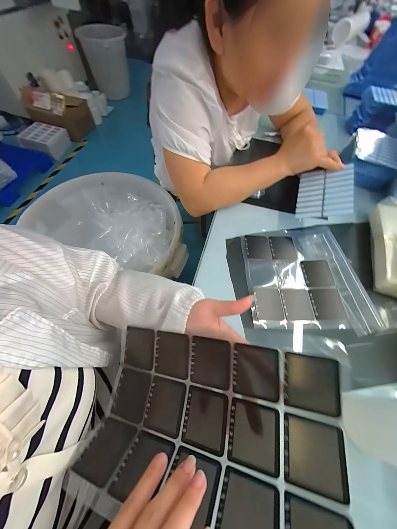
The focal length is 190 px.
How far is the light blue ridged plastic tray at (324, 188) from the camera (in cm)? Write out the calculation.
Endpoints: (297, 191), (353, 191)
Physical span ≈ 11.4 cm
Apparent span = 353 − 297 = 56 px
Depth = focal length × physical span / apparent span = 190 × 11.4 / 56 = 38.7 cm
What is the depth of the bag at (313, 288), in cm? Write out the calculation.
Endpoints: (253, 322), (383, 322)
Physical span ≈ 25.1 cm
Apparent span = 383 − 253 = 130 px
Depth = focal length × physical span / apparent span = 190 × 25.1 / 130 = 36.7 cm
